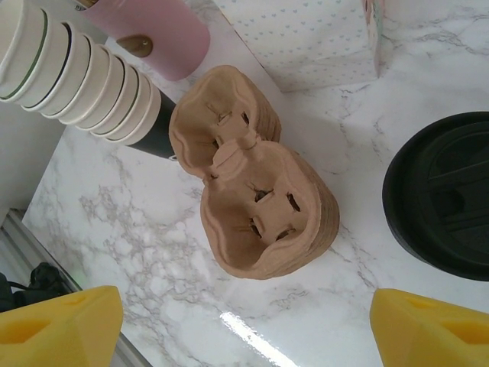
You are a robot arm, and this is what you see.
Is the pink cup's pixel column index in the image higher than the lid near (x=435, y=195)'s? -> No
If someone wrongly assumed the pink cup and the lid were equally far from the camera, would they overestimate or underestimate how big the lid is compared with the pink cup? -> Overestimate
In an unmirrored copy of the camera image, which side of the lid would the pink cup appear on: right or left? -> Left
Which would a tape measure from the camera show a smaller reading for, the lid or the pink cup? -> The lid
